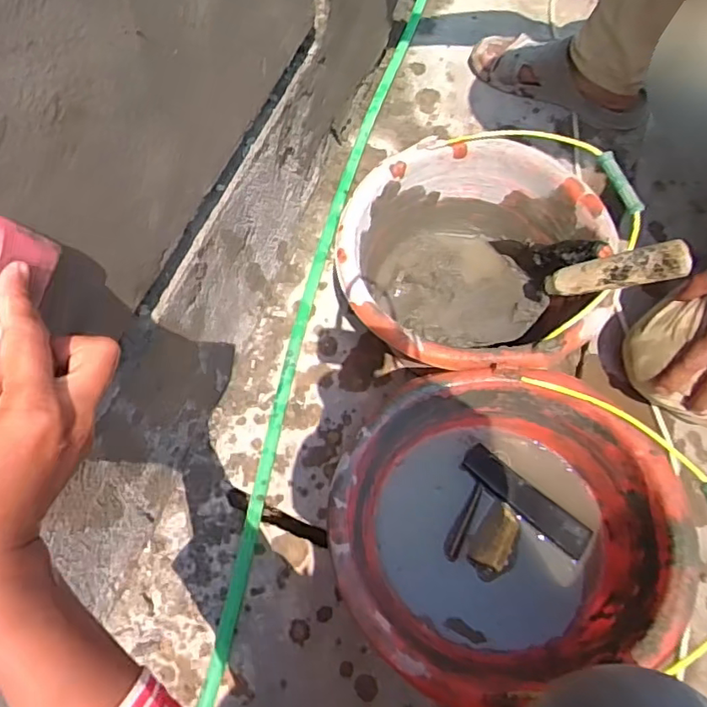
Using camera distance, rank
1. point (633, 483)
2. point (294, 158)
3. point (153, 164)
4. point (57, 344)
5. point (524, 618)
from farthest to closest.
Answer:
point (294, 158) > point (524, 618) > point (633, 483) > point (153, 164) > point (57, 344)

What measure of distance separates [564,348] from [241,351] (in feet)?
1.323

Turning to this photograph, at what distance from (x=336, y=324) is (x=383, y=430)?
277mm

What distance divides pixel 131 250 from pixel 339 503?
280 millimetres

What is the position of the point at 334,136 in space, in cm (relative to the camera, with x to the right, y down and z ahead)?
(-3.0, -33.5, 87.9)

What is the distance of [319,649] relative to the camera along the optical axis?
648mm

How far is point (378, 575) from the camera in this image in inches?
21.70

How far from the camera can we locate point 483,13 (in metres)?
1.064

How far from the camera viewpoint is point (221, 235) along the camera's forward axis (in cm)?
57.4

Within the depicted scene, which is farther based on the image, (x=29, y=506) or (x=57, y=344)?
(x=57, y=344)

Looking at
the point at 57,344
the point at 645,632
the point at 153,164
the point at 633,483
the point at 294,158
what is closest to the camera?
the point at 57,344

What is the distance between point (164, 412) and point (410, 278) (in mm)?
345

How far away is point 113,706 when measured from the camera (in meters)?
0.296

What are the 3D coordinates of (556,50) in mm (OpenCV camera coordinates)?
(322, -481, 912)

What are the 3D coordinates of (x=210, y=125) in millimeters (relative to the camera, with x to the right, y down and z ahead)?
(-117, -186, 461)

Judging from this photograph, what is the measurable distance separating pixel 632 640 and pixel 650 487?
0.415ft

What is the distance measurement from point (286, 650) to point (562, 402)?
0.404 metres

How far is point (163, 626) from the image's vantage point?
0.648 m

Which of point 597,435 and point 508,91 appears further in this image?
point 508,91

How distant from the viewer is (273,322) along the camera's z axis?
796 mm

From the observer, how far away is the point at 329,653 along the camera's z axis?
0.646 metres

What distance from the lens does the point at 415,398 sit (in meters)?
0.550

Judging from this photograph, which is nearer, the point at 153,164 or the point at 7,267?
the point at 7,267
